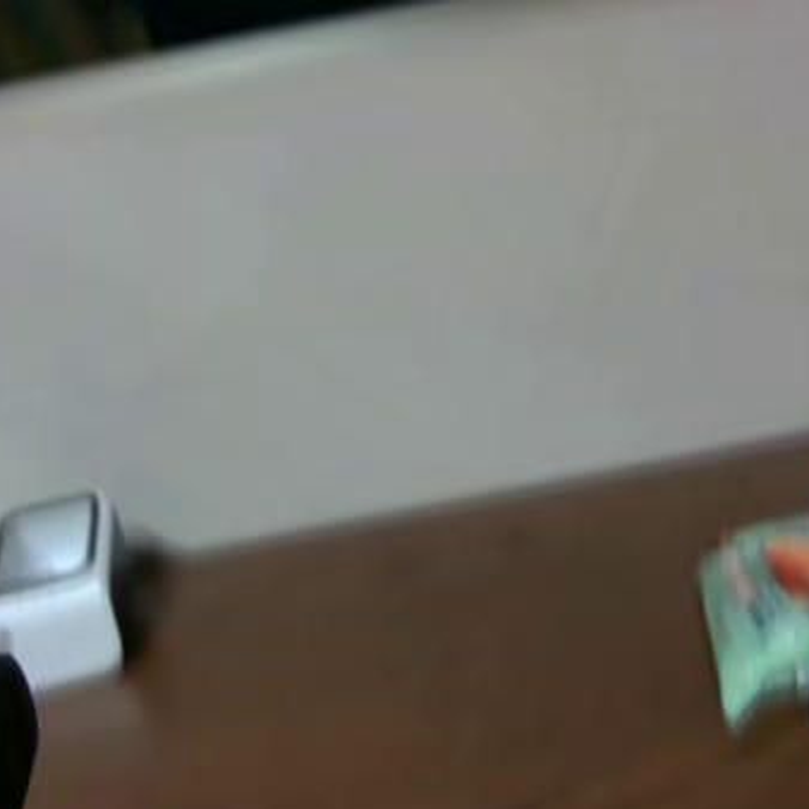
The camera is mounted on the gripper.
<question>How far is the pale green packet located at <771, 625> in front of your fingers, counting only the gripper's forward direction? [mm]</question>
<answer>234 millimetres</answer>
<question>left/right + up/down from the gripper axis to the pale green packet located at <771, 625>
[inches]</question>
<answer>right: 7.0 inches, then down: 6.9 inches</answer>
